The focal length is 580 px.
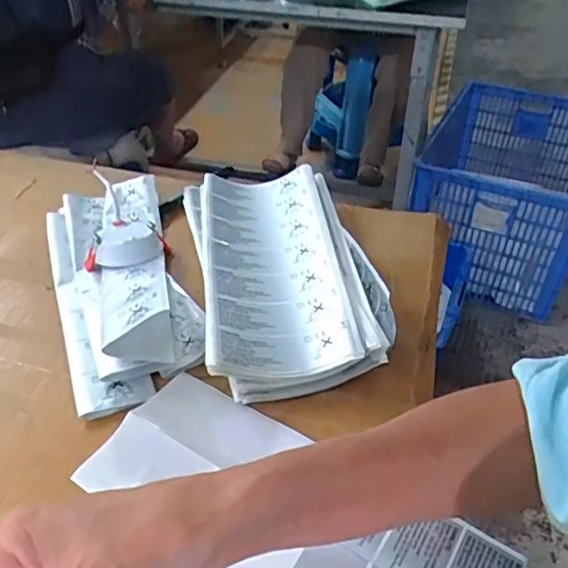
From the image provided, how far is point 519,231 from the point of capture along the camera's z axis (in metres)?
1.623

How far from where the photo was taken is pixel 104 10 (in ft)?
4.317

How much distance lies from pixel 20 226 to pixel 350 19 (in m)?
1.057

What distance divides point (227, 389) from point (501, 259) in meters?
1.391

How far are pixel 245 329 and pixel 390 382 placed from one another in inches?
5.20

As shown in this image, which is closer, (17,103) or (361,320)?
(361,320)

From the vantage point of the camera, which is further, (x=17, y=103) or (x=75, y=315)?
(x=17, y=103)

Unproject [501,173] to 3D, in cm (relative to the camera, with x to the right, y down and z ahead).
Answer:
(88.2, -44.9, 235.1)

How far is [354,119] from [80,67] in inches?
54.97

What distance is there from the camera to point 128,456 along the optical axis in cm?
43.2

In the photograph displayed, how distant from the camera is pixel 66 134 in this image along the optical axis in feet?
4.669

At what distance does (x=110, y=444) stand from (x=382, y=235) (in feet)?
1.205

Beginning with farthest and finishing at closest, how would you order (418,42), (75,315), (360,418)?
1. (418,42)
2. (75,315)
3. (360,418)

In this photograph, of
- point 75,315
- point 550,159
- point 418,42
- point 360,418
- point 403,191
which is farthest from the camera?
point 550,159

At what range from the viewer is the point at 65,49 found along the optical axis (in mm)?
1316

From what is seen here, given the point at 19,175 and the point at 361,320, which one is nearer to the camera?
the point at 361,320

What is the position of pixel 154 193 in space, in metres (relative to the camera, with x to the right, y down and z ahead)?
(-0.156, -0.108, 0.698)

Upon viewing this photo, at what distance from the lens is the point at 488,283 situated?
1751mm

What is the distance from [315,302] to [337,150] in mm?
2048

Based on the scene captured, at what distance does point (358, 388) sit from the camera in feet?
1.607

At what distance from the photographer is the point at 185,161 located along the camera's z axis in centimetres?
220.3

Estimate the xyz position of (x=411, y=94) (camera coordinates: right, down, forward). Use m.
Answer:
(0.356, -0.530, 1.628)

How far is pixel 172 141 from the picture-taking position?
7.153 ft
